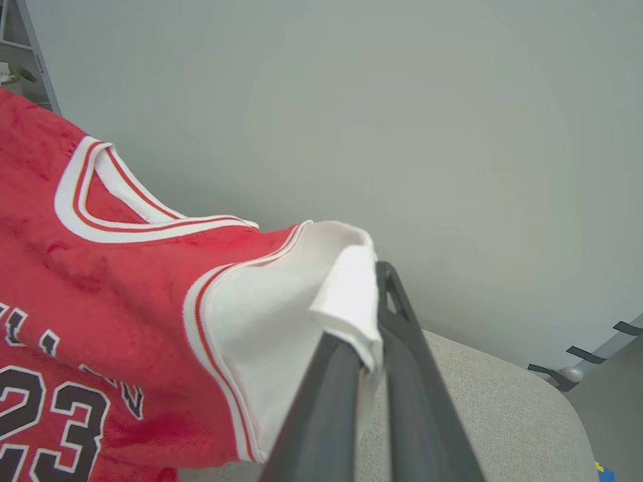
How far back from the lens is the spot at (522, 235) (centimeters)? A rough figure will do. approximately 46 centimeters
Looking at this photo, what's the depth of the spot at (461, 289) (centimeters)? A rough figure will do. approximately 57 centimeters
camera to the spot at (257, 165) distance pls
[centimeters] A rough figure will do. approximately 60 centimeters
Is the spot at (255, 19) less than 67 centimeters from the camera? yes
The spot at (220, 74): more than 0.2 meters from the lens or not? yes
